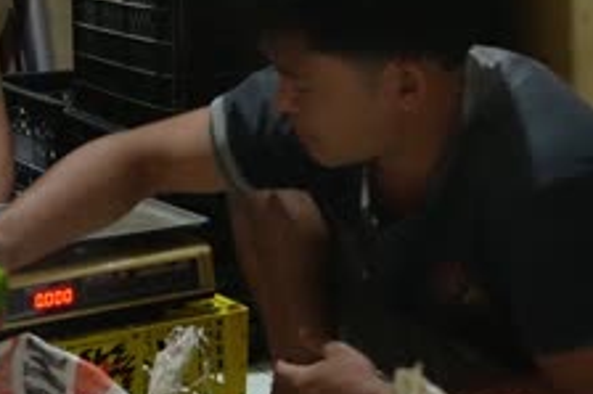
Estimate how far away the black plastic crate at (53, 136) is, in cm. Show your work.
Opposite edges: (22, 73), (22, 187)
Actual span ≈ 16.6 cm
Apparent span = 187 − 73 = 114 px
Focal length ≈ 1530 px
Distance = focal length × actual span ÷ apparent span = 1530 × 16.6 ÷ 114 = 222.8 cm
